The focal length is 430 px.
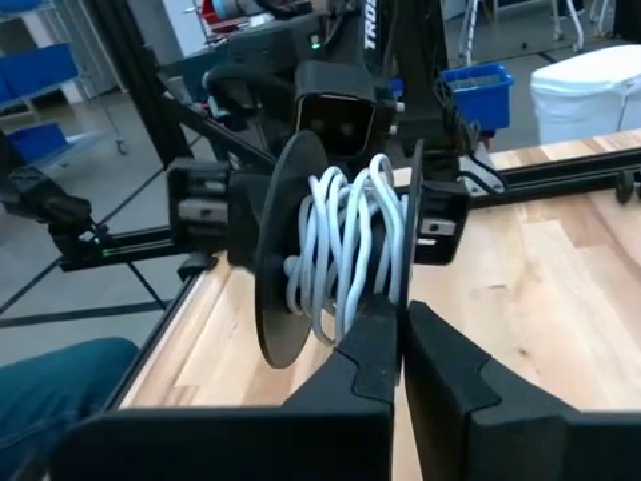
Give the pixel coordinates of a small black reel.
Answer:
(329, 254)

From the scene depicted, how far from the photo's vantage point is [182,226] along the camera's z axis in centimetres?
25.9

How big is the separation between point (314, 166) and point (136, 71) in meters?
0.510

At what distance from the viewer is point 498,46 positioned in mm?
4274

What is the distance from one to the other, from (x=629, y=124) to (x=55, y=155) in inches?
164.65

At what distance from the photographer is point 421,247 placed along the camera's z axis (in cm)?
28.8

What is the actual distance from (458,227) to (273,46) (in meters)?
0.167

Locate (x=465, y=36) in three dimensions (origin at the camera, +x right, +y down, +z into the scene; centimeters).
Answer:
(149.9, -210.1, 433.8)

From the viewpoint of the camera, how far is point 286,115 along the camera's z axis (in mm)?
301

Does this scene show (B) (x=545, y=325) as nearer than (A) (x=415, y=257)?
No

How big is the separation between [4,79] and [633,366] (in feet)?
14.047

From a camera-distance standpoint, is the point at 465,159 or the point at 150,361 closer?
the point at 150,361

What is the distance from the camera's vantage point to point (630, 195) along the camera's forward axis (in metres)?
0.512

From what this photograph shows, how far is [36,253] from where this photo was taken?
2.910 m

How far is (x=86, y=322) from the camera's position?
2.058 meters

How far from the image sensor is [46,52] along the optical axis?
372.5 cm

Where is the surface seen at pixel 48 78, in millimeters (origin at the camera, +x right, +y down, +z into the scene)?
(-2219, -1332, 3745)

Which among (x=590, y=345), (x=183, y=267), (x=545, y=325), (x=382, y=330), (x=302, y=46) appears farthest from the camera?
(x=183, y=267)
